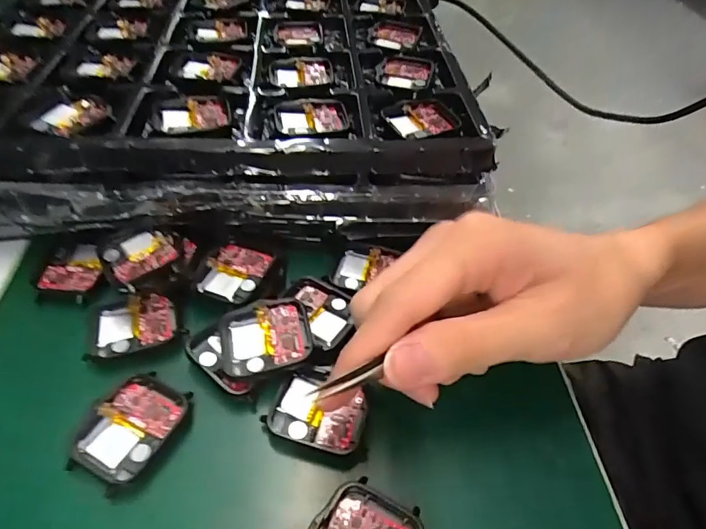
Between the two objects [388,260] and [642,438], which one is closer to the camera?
[388,260]

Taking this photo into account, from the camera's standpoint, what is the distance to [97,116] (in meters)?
0.258

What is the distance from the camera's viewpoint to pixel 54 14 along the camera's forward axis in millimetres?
352

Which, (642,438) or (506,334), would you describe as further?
(642,438)

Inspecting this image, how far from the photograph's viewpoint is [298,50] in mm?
329

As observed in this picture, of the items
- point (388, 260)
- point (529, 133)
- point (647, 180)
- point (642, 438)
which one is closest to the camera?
point (388, 260)

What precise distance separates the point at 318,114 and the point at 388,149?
2.34 inches

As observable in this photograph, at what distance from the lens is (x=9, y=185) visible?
9.31 inches

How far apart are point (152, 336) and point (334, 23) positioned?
0.909 ft

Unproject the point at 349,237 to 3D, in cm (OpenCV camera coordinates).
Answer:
(-0.2, -1.6, 26.9)

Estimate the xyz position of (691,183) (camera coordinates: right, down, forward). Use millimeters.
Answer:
(980, -234, 1313)

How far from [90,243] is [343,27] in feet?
0.814

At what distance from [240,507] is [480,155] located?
21.4 centimetres

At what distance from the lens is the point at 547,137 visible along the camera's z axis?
1.618 metres

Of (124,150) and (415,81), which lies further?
(415,81)

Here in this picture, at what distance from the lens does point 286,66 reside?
1.034 ft

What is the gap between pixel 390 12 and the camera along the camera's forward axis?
0.381 metres

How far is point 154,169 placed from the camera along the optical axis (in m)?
0.243

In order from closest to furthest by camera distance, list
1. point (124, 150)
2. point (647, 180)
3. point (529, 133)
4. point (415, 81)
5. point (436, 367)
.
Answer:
point (436, 367) → point (124, 150) → point (415, 81) → point (647, 180) → point (529, 133)

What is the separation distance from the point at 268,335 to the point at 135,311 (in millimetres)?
75

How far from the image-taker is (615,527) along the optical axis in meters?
0.196

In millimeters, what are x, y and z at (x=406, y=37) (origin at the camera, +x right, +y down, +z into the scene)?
(41, -174, 349)

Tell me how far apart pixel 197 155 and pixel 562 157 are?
5.491 feet
